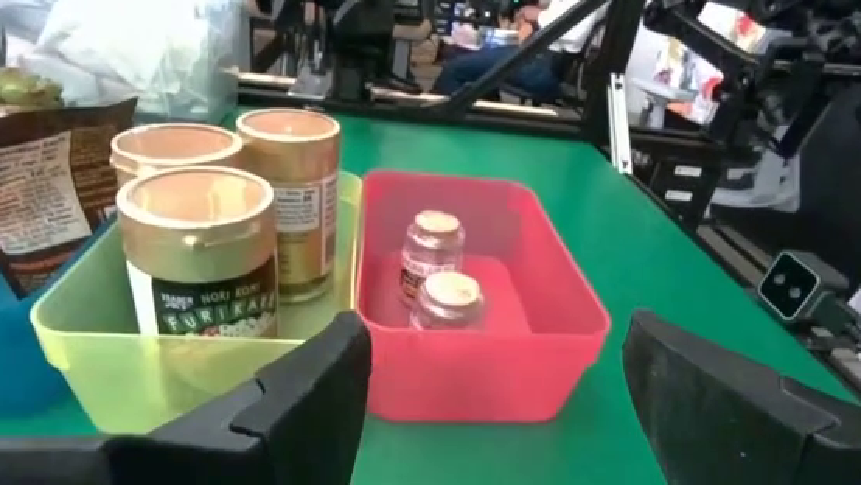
Measured along the approach axis, the fingertips are short of the small dark packet @ 45,176 by 0.166 metres.
The gap from the gripper tips to the blue tray @ 3,383 is around 0.250 metres.
To line up with the small dark packet @ 45,176, the gripper must shift left.
Looking down the gripper's axis, the fingertips are behind the yellow-green plastic tray @ 142,378 by 0.089 metres.
